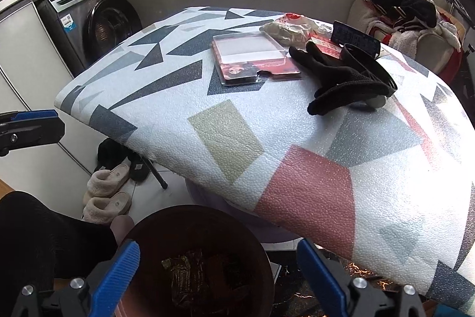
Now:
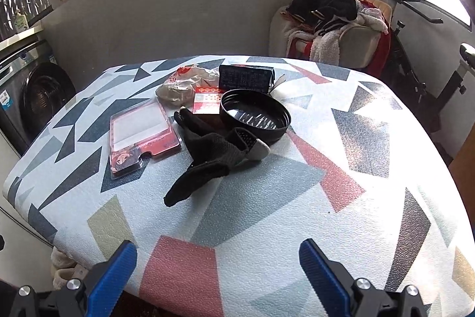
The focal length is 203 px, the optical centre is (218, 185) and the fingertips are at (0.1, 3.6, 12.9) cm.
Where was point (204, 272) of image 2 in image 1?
[341, 190]
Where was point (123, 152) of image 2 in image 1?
[235, 65]
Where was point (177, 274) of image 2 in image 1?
[312, 186]
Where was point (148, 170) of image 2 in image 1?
[268, 86]
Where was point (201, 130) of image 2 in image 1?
[328, 65]
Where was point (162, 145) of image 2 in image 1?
[281, 69]
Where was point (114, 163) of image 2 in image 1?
[225, 71]
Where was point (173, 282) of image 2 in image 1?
[307, 194]
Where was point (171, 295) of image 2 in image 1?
[302, 210]
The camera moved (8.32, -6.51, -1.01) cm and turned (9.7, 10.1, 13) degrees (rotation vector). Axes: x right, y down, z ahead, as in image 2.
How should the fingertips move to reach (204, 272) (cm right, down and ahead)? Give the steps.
Match in image 1: (341, 190)
Lens distortion: too large to triangulate
Depth by eye ≈ 16.1 cm
Right of the camera ≈ -1.2 cm
Down from the camera ≈ 7.4 cm
From the fingertips = (right, down, depth) - fingertips = (-1.2, 7.4, 16.1) - (0.1, 3.6, 12.9) = (-1.3, 3.8, 3.2) cm
Between the fingers? no
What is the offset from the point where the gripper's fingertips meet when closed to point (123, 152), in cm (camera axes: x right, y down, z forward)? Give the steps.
Match in image 1: (235, 65)
Lens distortion: too large to triangulate
Depth by eye ≈ 26.3 cm
Right of the camera ≈ -13.5 cm
Down from the camera ≈ -4.8 cm
From the fingertips = (right, down, depth) - fingertips = (-13.5, -4.8, 26.3) - (0.1, 3.6, 12.9) = (-13.6, -8.4, 13.4) cm
Between the fingers? no
